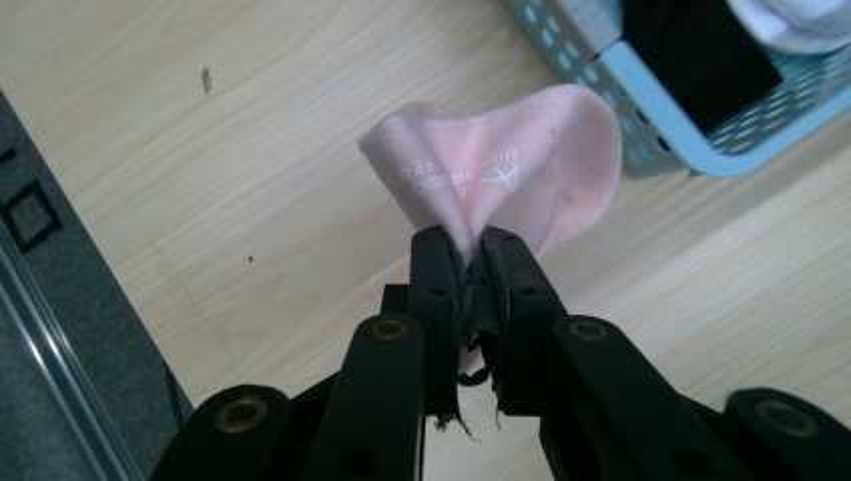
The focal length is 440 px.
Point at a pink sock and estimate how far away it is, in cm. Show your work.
Location: (502, 175)
Edge pixels: (389, 191), (620, 162)
Apparent size = √((620 − 389)² + (191 − 162)²) = 233 px
Actual size ≈ 7.2 cm
Depth = focal length × actual size / apparent size = 440 × 7.2 / 233 = 13.6 cm
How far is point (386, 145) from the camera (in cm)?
12.4
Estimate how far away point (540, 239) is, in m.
0.145
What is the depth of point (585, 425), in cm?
6.1
